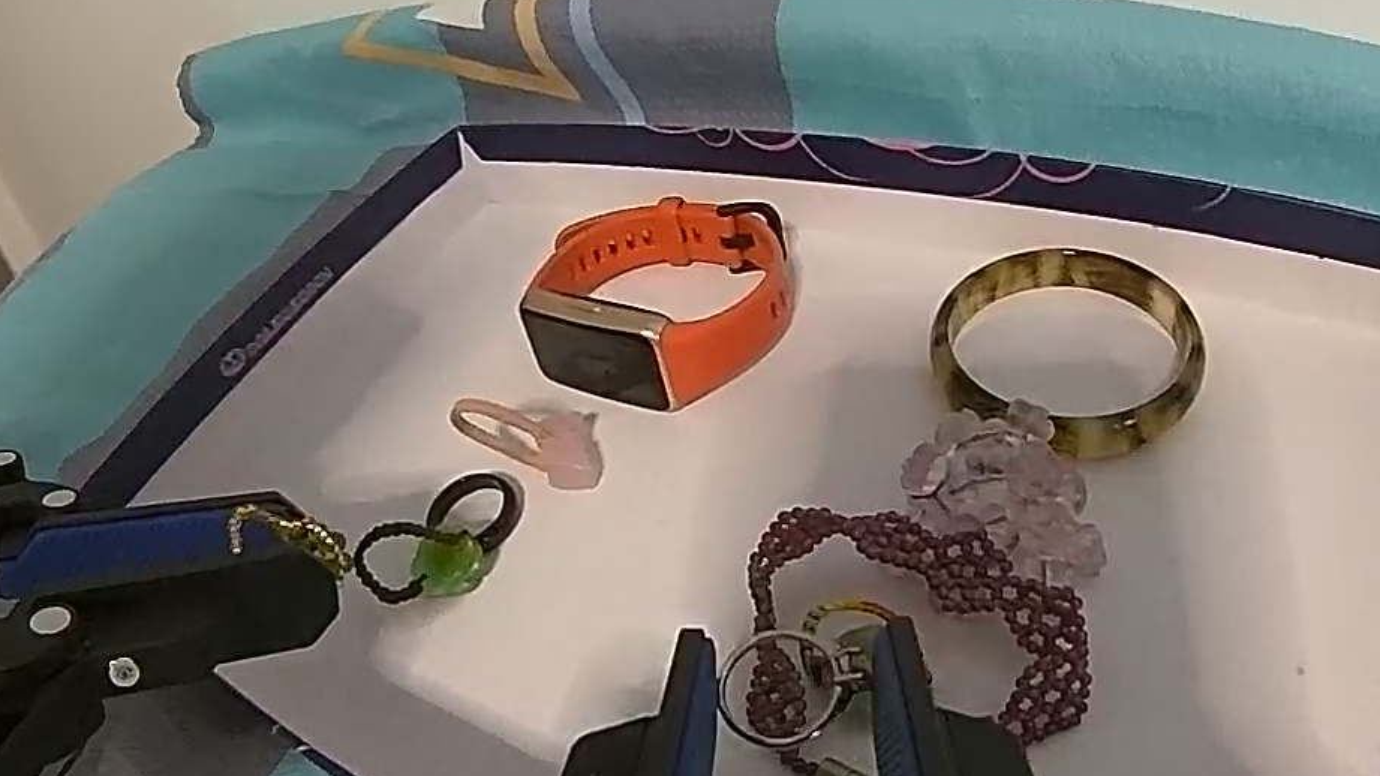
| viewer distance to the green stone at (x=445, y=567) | 17.8 centimetres |
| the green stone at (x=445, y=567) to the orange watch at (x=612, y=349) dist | 6.0 centimetres |
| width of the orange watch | 6.4 centimetres |
